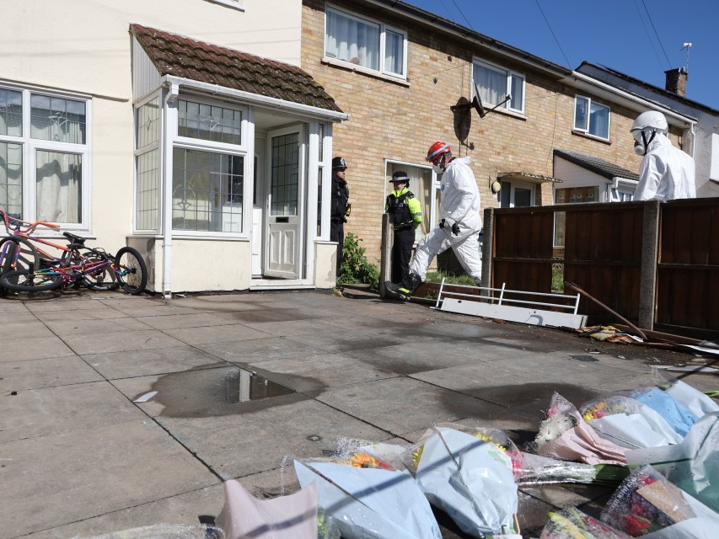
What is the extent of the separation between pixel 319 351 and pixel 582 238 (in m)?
3.68

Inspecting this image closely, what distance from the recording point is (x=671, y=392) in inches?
127

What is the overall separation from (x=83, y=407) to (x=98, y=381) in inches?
20.4

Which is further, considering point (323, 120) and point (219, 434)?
point (323, 120)

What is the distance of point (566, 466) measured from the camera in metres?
2.64

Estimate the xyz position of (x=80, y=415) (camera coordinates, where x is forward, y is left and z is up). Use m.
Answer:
(3.13, 1.51, -0.79)

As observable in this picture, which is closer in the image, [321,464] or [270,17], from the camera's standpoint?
[321,464]

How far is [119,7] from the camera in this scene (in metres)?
8.65

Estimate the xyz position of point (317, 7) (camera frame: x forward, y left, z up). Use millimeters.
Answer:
(10977, 800, 4974)

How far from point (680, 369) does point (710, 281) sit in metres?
1.51

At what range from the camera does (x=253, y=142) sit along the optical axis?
29.1ft

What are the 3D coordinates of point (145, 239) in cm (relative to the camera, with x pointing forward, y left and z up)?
(840, 311, 44)

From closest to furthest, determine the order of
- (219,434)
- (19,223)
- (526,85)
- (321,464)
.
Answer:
(321,464), (219,434), (19,223), (526,85)

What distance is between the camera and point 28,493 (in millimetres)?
2257

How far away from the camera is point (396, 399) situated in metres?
3.63

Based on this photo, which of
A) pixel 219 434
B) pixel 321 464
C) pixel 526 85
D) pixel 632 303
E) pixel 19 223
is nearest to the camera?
pixel 321 464

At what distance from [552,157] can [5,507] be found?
1599 centimetres

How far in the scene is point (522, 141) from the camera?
15.2 meters

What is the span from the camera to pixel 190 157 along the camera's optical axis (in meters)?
8.40

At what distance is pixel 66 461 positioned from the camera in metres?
2.55

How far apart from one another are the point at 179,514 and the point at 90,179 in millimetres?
7539

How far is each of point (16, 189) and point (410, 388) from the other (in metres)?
6.83

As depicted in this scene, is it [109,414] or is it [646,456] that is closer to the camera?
[646,456]
